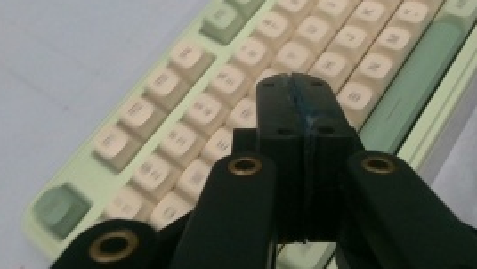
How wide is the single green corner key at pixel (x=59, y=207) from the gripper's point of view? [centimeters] It's about 2.0 cm across.
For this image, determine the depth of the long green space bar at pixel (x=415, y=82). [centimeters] That's 17.9 cm.
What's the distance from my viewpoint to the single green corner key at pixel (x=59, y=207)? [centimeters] Estimated at 17.0 cm.
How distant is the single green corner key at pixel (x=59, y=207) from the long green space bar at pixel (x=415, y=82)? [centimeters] 17.2 cm
